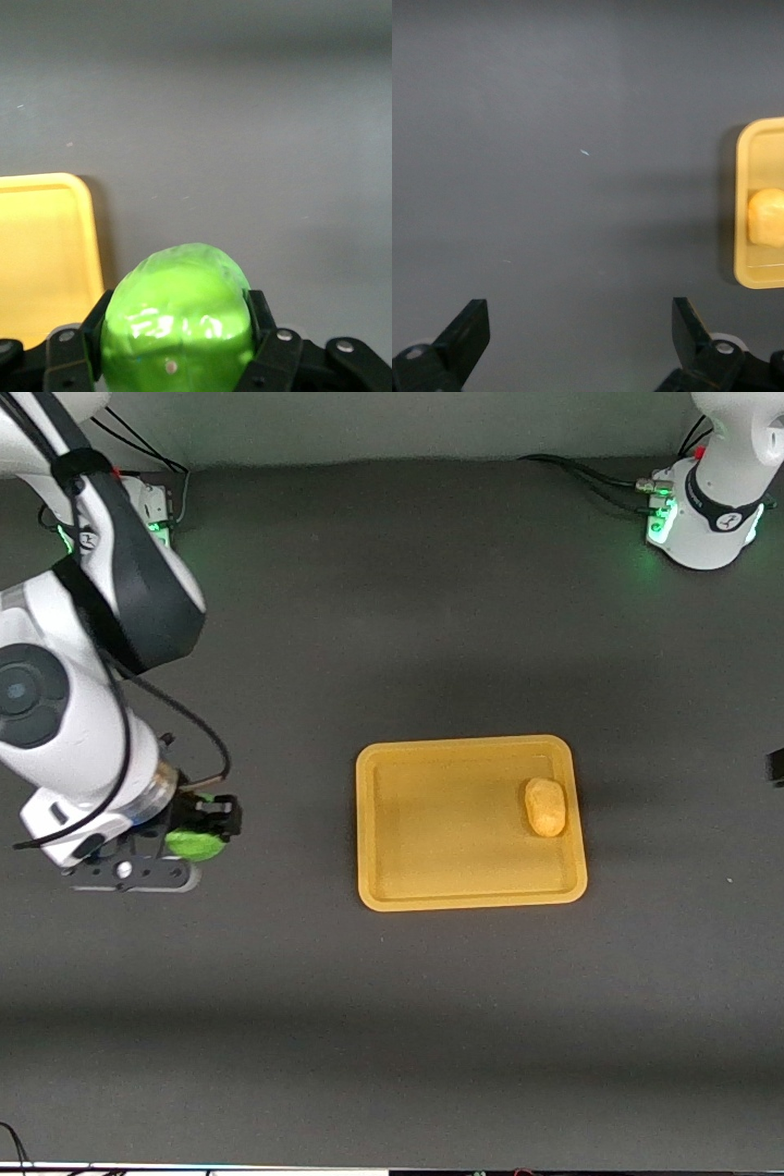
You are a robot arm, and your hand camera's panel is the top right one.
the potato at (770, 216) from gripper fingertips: 37 centimeters.
